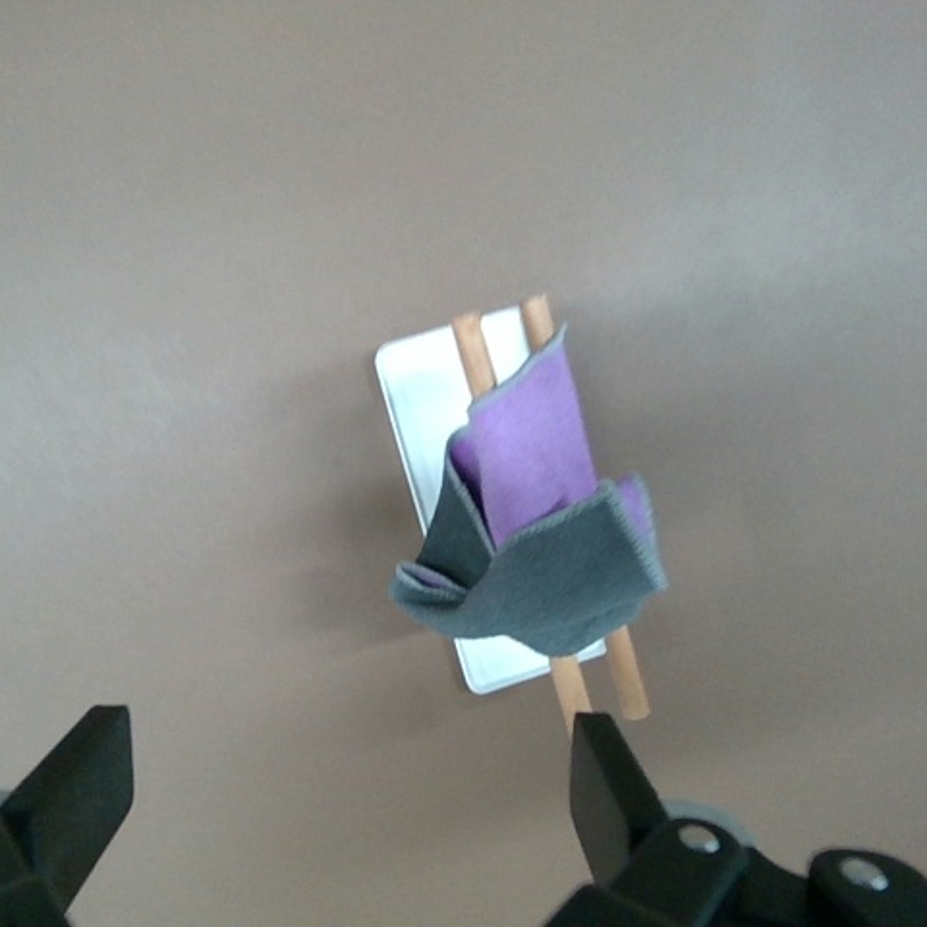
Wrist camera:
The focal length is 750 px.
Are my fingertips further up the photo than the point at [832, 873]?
yes
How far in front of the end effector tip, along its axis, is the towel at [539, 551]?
19.9cm
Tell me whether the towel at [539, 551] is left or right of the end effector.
right
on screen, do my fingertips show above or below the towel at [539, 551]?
below
